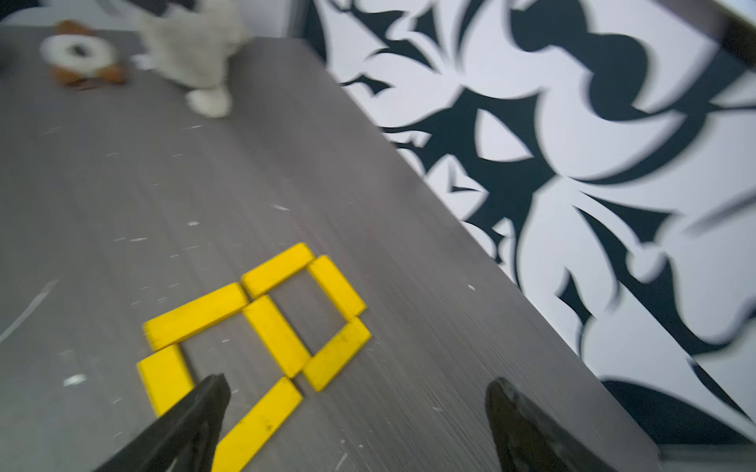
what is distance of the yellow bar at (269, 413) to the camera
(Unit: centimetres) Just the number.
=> 25.7
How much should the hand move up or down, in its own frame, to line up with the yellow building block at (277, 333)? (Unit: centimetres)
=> 13.3 down
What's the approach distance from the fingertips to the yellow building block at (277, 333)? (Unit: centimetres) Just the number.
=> 15.6
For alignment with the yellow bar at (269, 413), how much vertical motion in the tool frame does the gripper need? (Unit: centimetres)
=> 17.1 down
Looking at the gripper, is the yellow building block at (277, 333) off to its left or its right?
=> left
